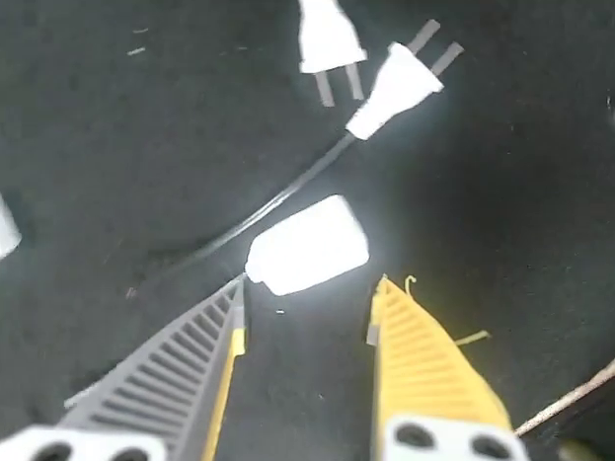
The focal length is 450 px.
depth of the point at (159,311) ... 232 mm
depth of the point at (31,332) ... 234 mm
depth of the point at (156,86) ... 192 mm
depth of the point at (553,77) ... 192 mm
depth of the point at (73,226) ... 214 mm
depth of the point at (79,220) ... 213 mm
